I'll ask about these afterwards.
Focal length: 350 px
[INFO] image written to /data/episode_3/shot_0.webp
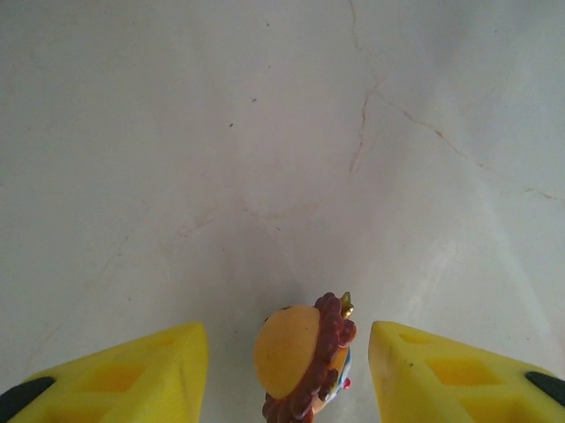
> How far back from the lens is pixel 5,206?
11.8 cm
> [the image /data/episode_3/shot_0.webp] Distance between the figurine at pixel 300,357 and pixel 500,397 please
4.5 cm
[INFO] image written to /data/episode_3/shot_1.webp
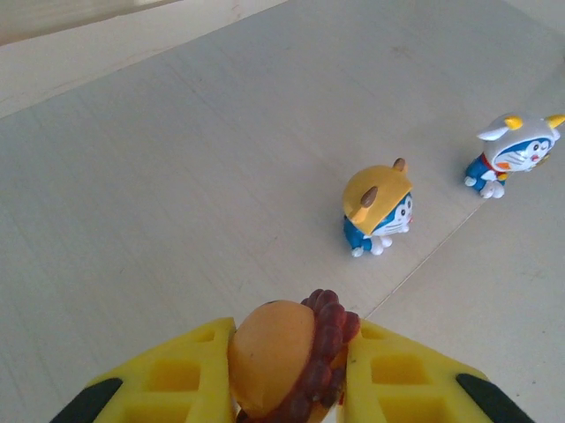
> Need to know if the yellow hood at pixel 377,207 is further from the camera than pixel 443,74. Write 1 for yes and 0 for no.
0
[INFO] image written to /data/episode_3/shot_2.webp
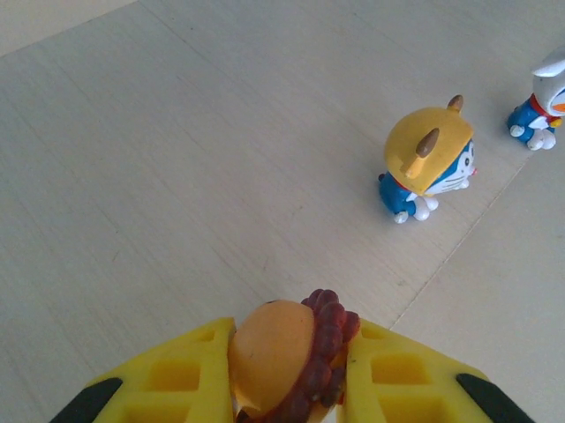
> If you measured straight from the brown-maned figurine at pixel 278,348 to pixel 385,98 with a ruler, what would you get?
13.7 cm
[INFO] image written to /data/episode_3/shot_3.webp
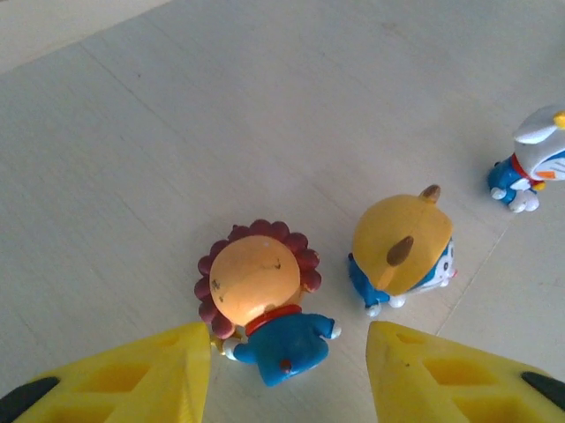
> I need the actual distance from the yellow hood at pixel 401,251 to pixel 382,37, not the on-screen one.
15.2 cm
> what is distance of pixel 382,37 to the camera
19.2 cm
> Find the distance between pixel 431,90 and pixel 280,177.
9.9 cm
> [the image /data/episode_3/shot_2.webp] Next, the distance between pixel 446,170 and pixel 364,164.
4.4 cm
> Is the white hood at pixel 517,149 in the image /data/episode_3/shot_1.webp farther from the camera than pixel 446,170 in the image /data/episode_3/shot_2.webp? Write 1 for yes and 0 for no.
1
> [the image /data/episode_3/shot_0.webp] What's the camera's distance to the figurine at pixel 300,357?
8.8 cm
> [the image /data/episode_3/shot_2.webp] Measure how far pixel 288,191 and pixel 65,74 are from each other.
11.3 cm
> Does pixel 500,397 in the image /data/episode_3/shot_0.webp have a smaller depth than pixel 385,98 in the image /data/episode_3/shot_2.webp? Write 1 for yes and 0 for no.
1
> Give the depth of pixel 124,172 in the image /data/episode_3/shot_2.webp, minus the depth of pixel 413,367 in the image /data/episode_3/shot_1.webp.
6.7 cm
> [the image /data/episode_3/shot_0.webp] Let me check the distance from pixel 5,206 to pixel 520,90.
21.5 cm
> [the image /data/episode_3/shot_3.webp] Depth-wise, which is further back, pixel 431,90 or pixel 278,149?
pixel 431,90
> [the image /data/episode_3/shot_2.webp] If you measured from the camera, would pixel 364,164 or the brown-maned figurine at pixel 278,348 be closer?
the brown-maned figurine at pixel 278,348
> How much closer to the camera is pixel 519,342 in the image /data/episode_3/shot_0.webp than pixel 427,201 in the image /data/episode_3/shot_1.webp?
4.0 cm
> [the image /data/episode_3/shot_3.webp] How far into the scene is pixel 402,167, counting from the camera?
15.2 cm
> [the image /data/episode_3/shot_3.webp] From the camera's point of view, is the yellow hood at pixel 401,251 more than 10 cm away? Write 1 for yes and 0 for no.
0
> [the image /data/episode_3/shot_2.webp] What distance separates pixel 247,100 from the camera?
15.7 cm
